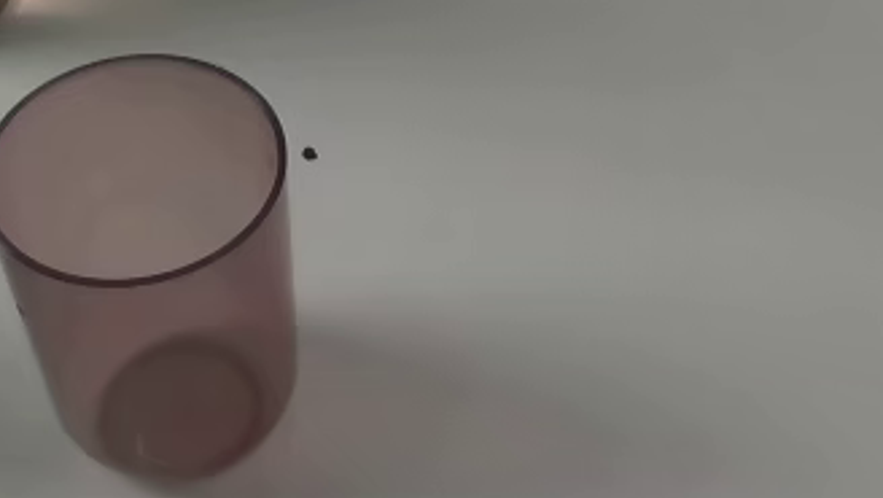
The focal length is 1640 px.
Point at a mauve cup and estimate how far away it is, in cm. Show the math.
Location: (133, 179)
Edges: (127, 57), (148, 474)
Size in pixels = √((148 − 127)² + (474 − 57)²) = 418 px
Physical size ≈ 10.4 cm
Depth = focal length × physical size / size in pixels = 1640 × 10.4 / 418 = 40.8 cm
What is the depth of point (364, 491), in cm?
40.8
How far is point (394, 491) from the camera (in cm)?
40.9
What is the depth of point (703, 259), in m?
0.463
